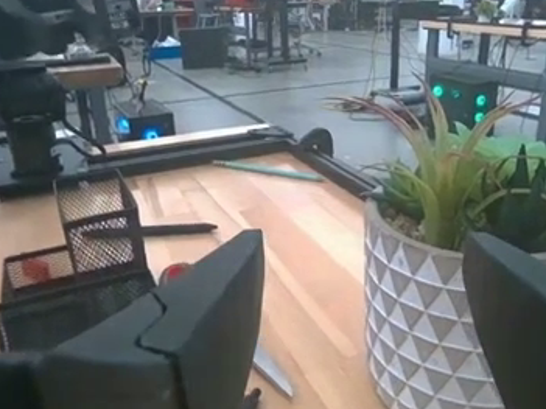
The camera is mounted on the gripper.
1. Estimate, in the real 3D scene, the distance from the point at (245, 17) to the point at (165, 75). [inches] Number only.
38.2
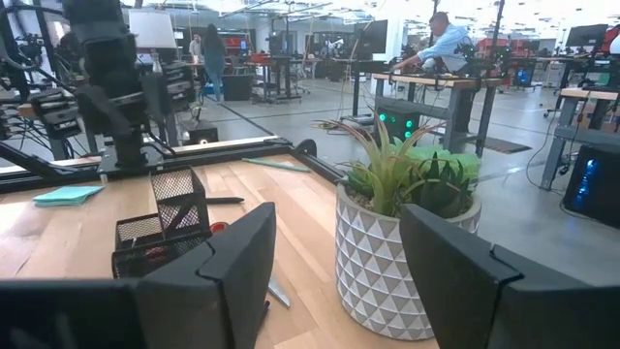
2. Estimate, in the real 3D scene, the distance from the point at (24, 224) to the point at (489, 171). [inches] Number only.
127.1
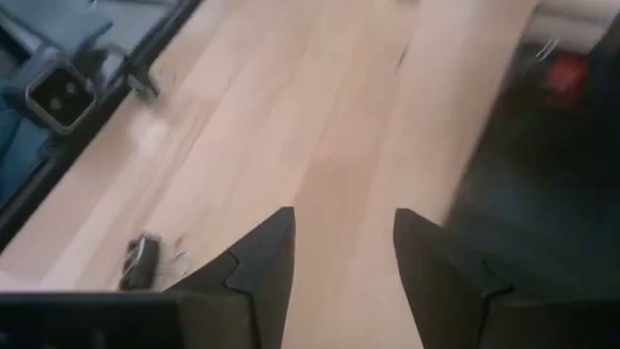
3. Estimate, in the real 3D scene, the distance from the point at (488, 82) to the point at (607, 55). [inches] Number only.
2.9
